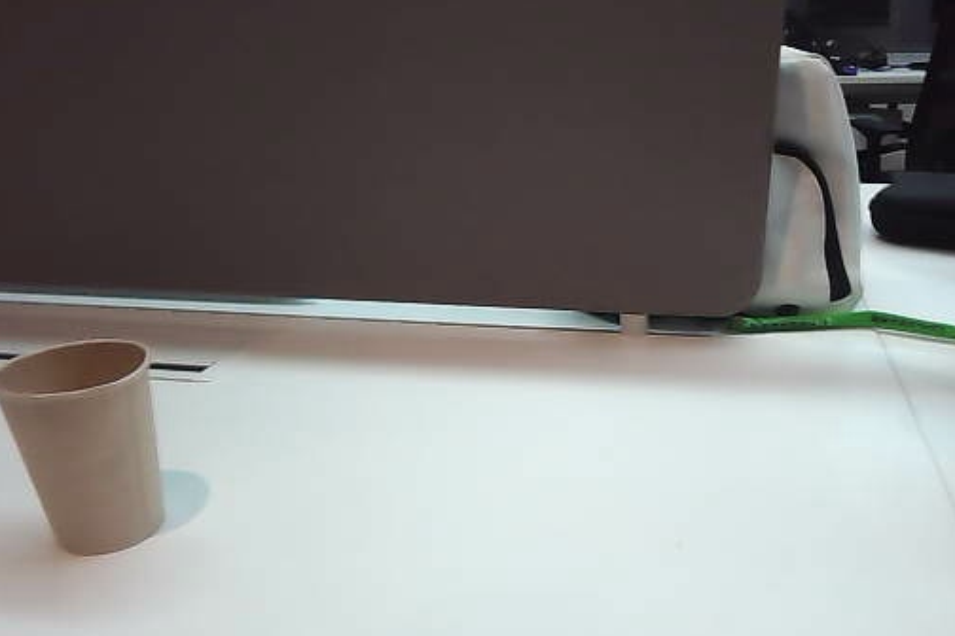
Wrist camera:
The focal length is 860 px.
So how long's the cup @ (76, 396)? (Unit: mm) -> 108 mm.
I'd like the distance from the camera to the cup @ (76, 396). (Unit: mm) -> 394 mm.
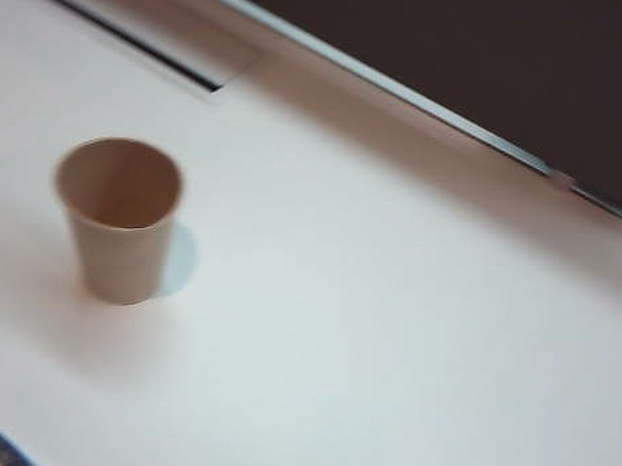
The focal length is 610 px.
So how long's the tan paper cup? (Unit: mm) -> 105 mm.
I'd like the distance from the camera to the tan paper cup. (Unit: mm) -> 403 mm.
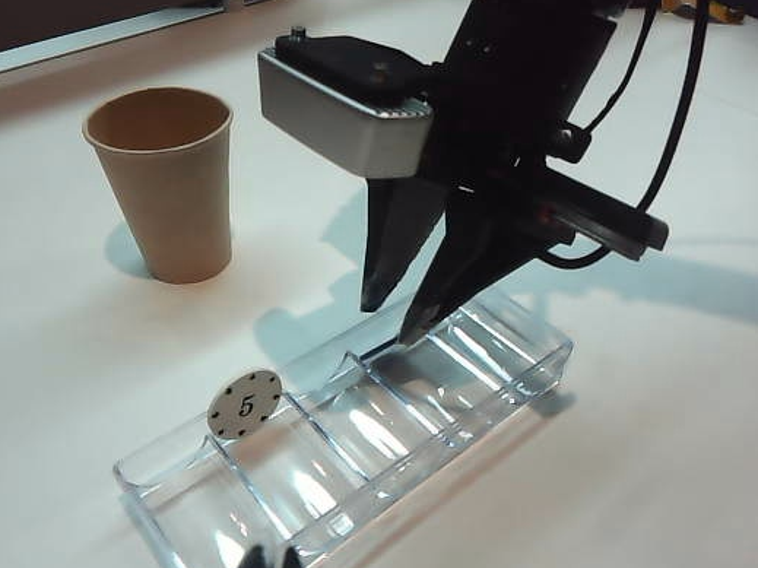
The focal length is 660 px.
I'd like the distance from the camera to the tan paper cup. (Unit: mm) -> 323 mm.
